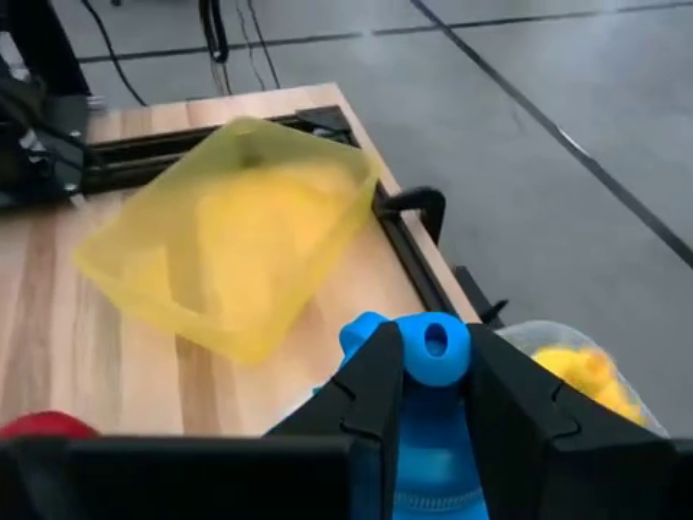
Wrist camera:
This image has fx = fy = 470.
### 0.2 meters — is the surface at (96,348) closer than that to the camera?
No.

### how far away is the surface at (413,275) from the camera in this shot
The surface at (413,275) sits about 0.469 meters away.

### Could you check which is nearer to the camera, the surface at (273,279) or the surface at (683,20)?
The surface at (273,279) sits closer.

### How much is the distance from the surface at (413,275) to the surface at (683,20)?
Somewhere around 4.119 meters.

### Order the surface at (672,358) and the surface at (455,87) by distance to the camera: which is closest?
Pretty sure it's the surface at (672,358).

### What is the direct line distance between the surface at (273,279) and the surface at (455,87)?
They're about 2.360 meters apart.

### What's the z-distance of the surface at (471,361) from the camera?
I'd estimate 0.090 meters.

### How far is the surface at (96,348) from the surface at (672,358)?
Estimated: 1.581 meters.

